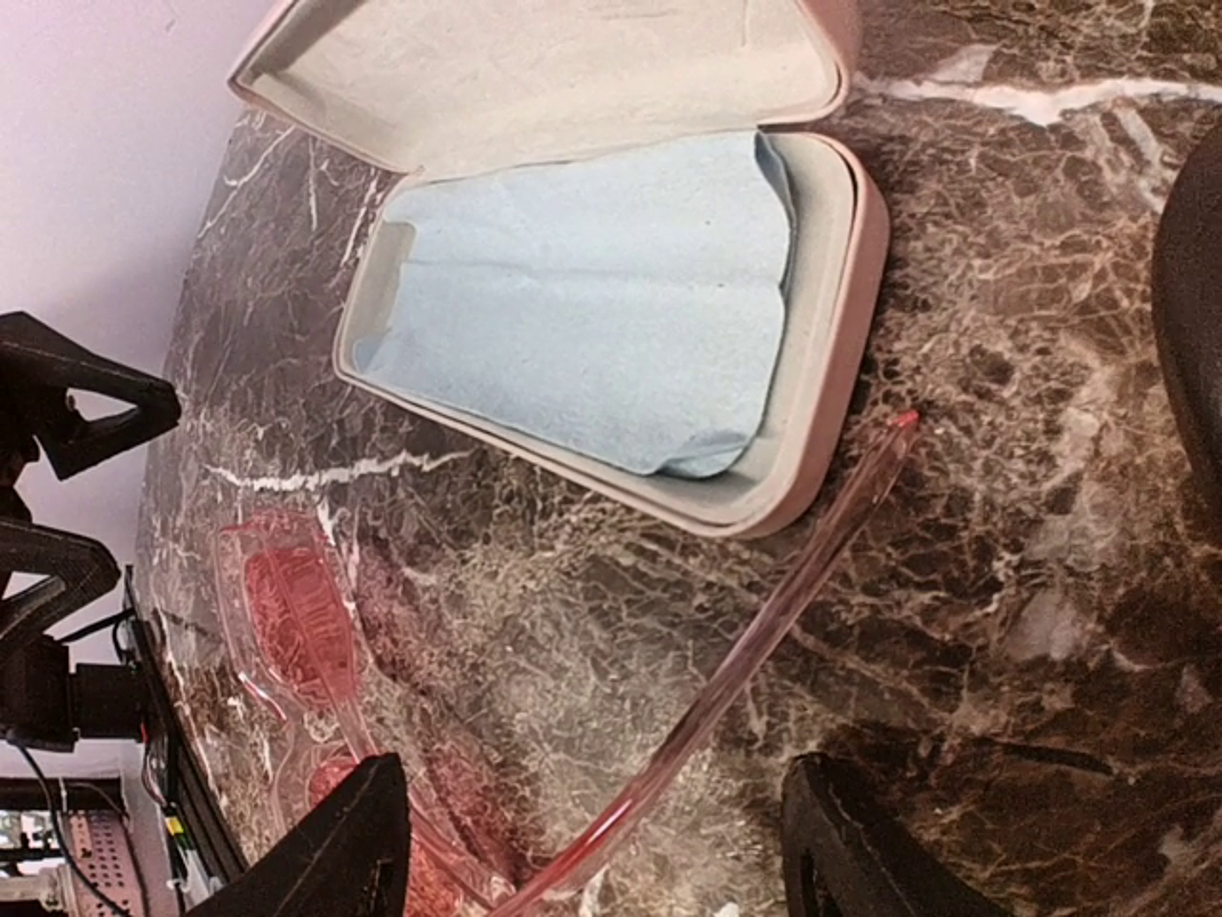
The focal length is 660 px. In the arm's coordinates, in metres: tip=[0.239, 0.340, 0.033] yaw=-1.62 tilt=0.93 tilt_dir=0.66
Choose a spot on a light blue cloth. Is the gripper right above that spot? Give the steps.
Light blue cloth: at (592, 306)
Going straight down, the gripper lands at: (685, 761)
Error right in the picture ≈ -0.018 m
Error up in the picture ≈ 0.091 m
Picture right, in the arm's axes = (cos(yaw), sin(yaw)) = (cos(-1.62), sin(-1.62)) = (-0.049, -0.999)
Picture up, in the arm's axes = (-sin(yaw), cos(yaw)) = (0.999, -0.049)
Move = error right · picture right + error up · picture up = -0.018 · (-0.049, -0.999) + 0.091 · (0.999, -0.049) = (0.092, 0.014) m
Goal = tip + move = (0.239, 0.340) + (0.092, 0.014) = (0.331, 0.354) m
Length of the move = √(0.092² + 0.014²) = 0.093 m
Lined up (within 0.02 m)? 0.093 ≥ 0.02, so no
